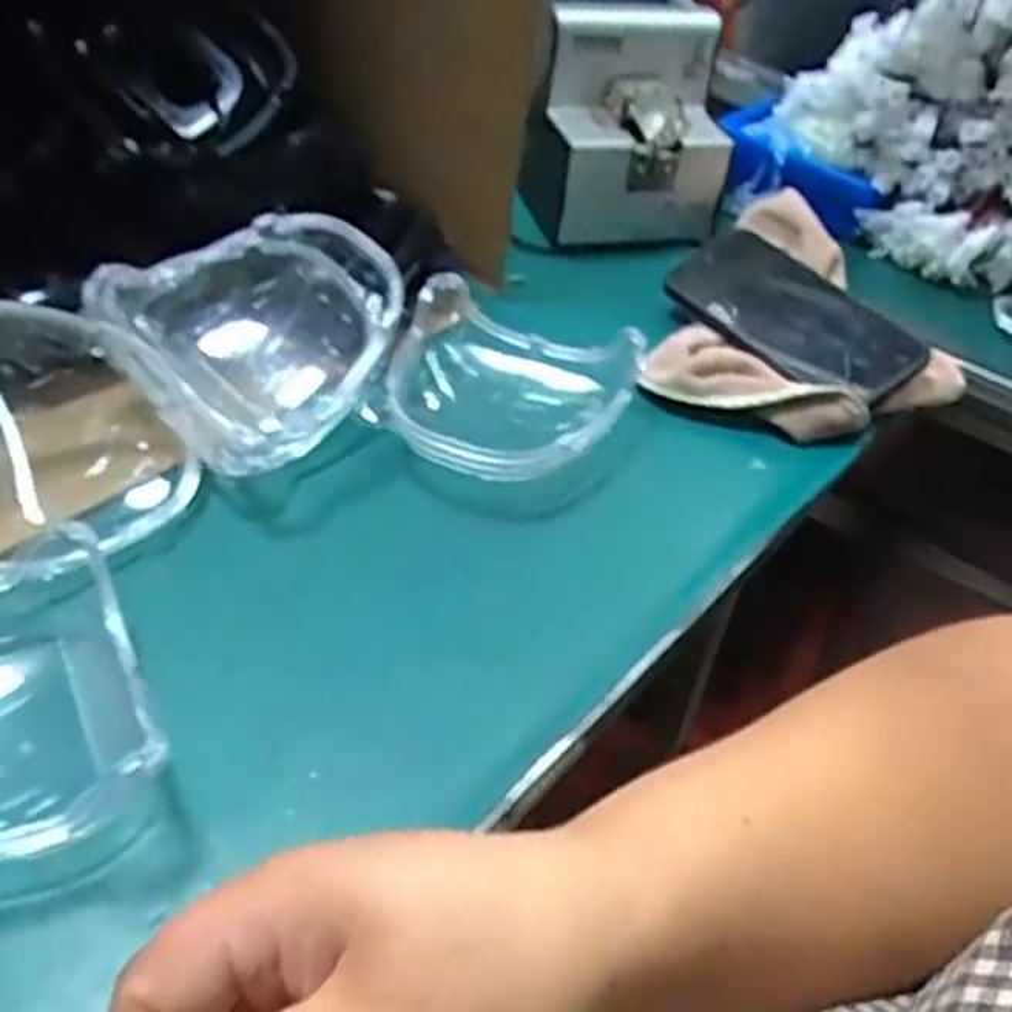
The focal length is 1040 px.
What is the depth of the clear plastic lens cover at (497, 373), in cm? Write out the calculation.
Opposite edges: (394, 351), (621, 419)
True size ≈ 13.4 cm
Size in the image = √((621 − 394)² + (419 − 351)²) = 237 px
Depth = focal length × true size / size in the image = 1040 × 13.4 / 237 = 58.8 cm
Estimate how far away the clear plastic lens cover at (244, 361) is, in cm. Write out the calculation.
Opposite edges: (111, 358), (401, 279)
True size ≈ 16.4 cm
Size in the image = √((401 − 111)² + (358 − 279)²) = 301 px
Depth = focal length × true size / size in the image = 1040 × 16.4 / 301 = 56.7 cm
